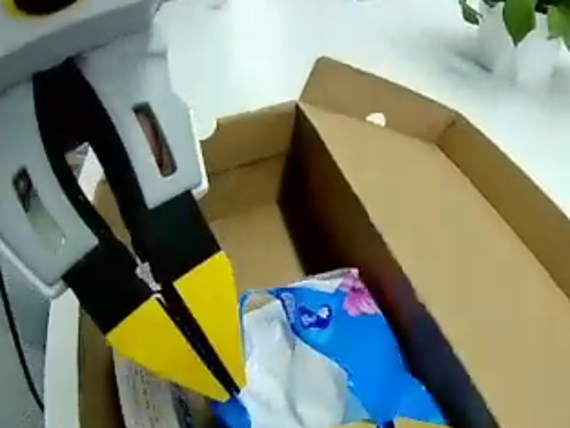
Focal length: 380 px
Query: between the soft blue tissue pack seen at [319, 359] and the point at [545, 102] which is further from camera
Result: The point at [545, 102], I'd say.
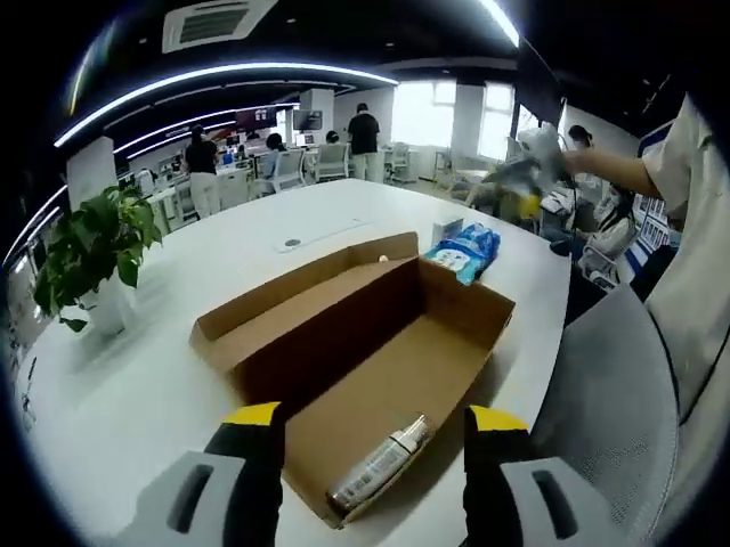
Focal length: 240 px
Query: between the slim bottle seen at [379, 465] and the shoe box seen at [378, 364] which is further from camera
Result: The shoe box, I'd say.
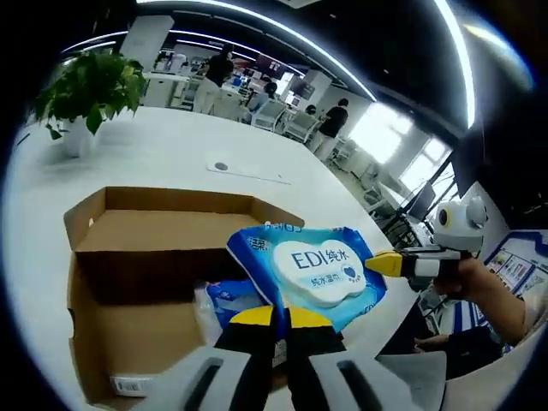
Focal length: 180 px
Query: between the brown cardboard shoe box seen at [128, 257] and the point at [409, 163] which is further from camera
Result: The point at [409, 163], I'd say.
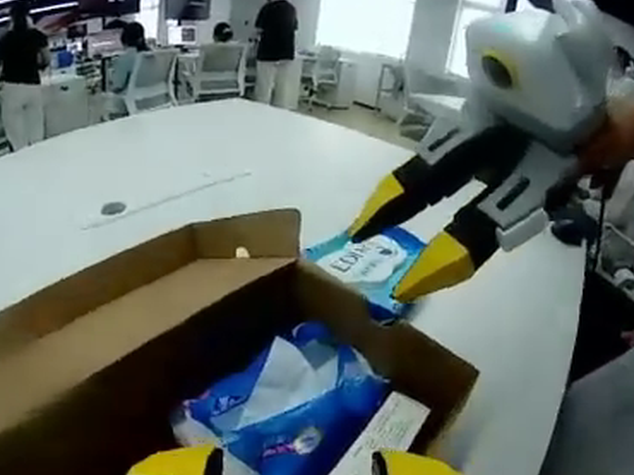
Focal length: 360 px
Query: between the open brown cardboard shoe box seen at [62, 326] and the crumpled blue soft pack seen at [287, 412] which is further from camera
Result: The open brown cardboard shoe box, I'd say.
